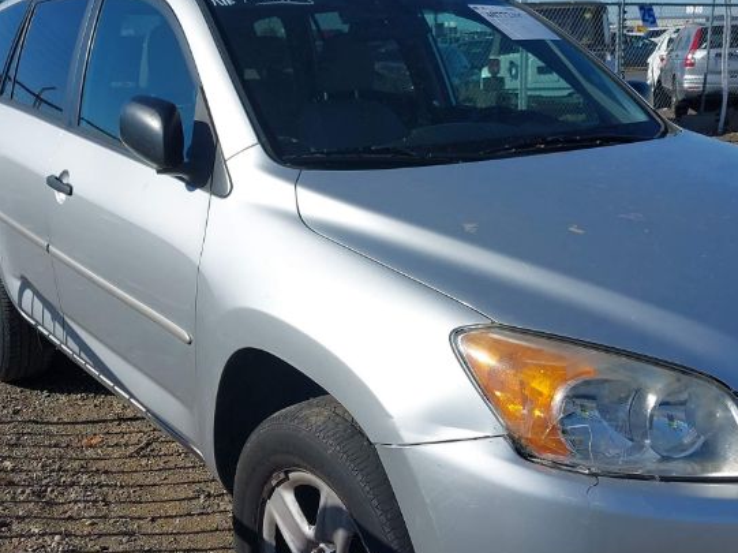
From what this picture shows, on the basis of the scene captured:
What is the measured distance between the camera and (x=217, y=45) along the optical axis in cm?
290

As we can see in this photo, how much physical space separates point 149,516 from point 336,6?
1.91 meters

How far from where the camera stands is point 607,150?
119 inches

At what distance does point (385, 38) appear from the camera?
3.30 meters

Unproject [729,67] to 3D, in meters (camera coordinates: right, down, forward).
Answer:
(5.60, -3.25, 14.92)

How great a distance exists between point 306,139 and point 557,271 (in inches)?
38.3

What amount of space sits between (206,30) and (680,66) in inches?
554

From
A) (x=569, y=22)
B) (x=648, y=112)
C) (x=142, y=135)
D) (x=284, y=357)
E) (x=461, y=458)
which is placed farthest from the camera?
(x=569, y=22)

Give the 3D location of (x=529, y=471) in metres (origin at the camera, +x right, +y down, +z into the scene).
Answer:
(0.30, 0.36, 1.79)

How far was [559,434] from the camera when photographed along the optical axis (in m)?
1.83

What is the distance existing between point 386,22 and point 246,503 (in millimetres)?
1729

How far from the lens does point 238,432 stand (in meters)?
2.70

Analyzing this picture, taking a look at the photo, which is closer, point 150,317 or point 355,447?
point 355,447

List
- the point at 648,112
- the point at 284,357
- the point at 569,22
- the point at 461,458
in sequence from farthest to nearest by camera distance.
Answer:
the point at 569,22, the point at 648,112, the point at 284,357, the point at 461,458

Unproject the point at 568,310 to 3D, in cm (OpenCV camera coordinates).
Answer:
(40, 7, 195)

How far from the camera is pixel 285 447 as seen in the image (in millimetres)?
2253

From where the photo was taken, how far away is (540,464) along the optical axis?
180 centimetres

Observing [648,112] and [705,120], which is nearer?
[648,112]

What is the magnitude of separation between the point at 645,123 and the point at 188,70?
161cm

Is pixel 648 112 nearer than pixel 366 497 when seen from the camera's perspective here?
No

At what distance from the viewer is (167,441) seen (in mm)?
4133

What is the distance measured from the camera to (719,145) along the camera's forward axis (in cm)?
335

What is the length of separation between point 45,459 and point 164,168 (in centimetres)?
176
